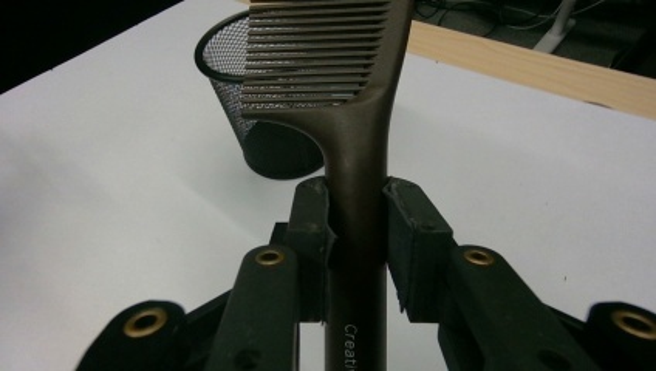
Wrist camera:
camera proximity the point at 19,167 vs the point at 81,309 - the point at 81,309
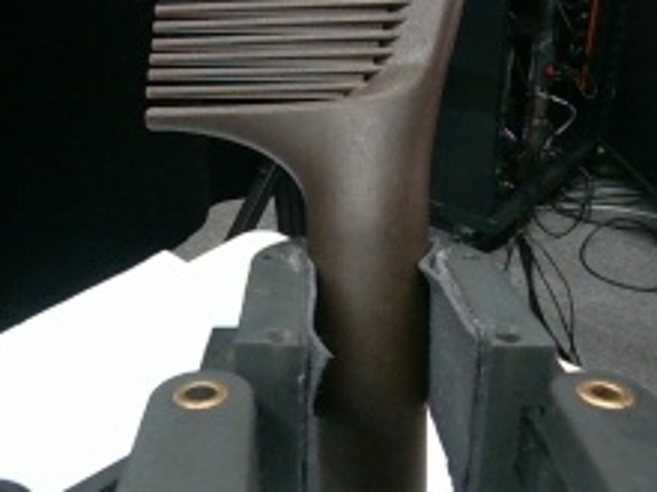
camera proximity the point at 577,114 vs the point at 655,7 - the point at 655,7
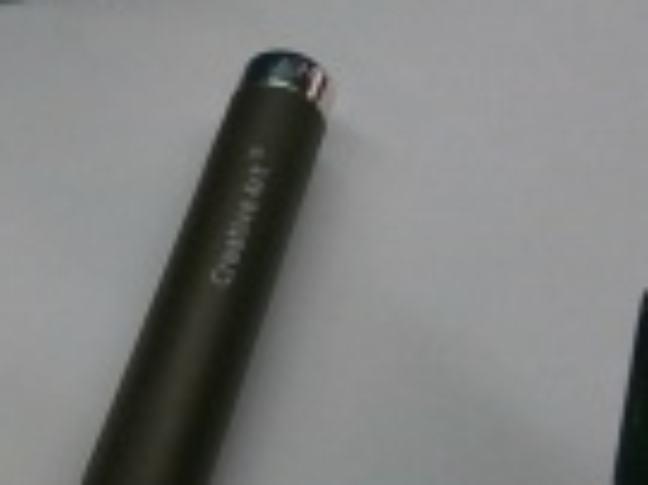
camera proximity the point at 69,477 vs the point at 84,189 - the point at 69,477
